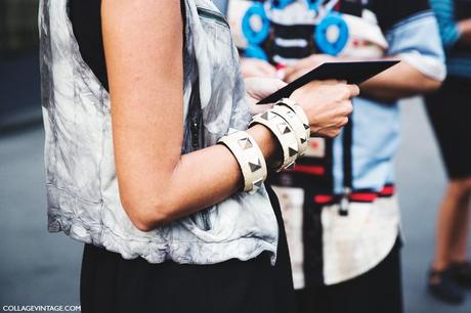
how big is the black tablet at x=334, y=74 lengthwise

0.22 m end to end.

How long is the white studded cuff bracelet at x=247, y=159 from one end to the other?

Around 0.09 m, longest side.

Give me the depth of the white studded cuff bracelet at x=247, y=159.

About 1.42 m.

In the actual world, the white studded cuff bracelet at x=247, y=159 is how far from the black tablet at x=334, y=74?

About 0.21 m apart.

